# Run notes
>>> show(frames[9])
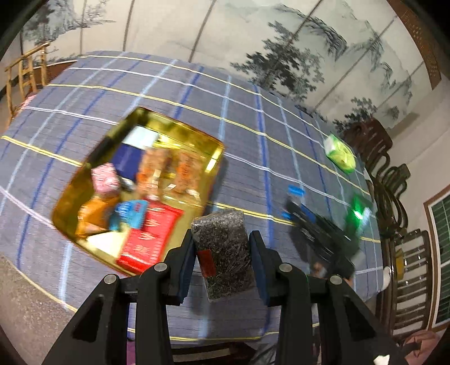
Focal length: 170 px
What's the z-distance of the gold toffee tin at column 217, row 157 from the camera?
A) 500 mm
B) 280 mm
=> B
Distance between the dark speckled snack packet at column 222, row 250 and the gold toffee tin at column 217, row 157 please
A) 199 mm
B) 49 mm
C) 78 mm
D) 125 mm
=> A
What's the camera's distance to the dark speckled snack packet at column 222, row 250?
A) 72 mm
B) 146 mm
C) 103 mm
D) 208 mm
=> C
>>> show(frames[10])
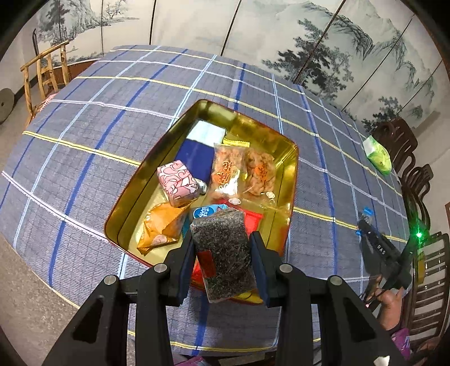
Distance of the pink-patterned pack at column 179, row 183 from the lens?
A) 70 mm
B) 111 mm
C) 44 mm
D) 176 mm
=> D
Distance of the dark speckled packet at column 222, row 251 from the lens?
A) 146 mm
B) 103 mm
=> B
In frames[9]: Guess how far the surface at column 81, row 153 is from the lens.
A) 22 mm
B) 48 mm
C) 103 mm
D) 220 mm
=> D
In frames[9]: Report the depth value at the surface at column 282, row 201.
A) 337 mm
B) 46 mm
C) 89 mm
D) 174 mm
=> A
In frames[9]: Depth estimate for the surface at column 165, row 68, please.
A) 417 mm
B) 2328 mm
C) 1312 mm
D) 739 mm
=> A
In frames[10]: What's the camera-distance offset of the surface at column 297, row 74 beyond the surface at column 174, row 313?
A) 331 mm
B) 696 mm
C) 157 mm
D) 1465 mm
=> B
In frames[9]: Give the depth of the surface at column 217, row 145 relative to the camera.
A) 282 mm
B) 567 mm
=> A
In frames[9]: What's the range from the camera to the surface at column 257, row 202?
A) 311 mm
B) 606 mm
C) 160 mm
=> A
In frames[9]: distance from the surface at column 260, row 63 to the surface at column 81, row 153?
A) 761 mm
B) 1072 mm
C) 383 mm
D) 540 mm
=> B
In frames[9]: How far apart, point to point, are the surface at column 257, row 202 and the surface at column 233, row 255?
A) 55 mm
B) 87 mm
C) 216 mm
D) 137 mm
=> C
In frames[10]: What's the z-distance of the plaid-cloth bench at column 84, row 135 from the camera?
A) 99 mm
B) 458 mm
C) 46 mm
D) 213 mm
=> D
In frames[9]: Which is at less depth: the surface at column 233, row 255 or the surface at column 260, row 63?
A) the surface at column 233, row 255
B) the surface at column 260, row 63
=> A
